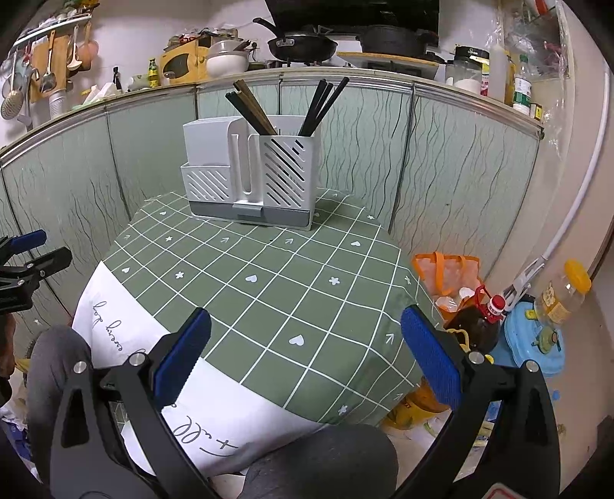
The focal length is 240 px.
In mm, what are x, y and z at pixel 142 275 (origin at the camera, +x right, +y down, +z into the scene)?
(-248, 45, 299)

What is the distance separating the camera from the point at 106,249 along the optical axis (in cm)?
68.0

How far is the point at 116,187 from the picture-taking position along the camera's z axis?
0.662 metres

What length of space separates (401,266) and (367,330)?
13.4cm

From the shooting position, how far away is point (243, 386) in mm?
192

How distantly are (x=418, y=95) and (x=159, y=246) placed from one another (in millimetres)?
740

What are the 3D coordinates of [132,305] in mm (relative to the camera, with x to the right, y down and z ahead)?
(-235, 82, 252)

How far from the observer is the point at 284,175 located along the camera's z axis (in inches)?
13.84

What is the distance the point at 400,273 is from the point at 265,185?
24.7cm

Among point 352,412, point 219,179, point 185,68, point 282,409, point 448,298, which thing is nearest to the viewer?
point 282,409

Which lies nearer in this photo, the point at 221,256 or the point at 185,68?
the point at 221,256

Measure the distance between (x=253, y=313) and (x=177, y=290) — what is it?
11.5 centimetres

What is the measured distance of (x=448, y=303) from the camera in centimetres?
57.6

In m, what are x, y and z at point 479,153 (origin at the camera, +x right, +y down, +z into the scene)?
(0.516, -0.271, 0.517)

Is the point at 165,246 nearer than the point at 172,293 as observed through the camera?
No

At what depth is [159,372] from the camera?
61 mm

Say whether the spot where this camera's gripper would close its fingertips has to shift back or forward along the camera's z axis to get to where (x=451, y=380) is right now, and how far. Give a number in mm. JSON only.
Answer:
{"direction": "back", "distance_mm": 69}

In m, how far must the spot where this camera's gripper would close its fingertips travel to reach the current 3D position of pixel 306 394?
0.121

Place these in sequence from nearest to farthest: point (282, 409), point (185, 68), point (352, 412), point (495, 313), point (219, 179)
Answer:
1. point (282, 409)
2. point (352, 412)
3. point (219, 179)
4. point (495, 313)
5. point (185, 68)

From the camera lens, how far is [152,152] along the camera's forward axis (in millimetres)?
766

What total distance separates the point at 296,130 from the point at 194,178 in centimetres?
19.8

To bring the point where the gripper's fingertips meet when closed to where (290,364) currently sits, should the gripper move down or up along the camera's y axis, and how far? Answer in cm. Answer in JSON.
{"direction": "down", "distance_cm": 8.2}

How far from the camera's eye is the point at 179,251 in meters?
0.345

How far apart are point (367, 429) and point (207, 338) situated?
8.16 inches

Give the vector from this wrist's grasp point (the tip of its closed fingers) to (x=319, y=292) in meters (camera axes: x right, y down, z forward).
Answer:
(0.018, 0.023, 0.165)

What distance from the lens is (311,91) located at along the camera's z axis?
2.162 ft

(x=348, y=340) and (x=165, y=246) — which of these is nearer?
(x=348, y=340)
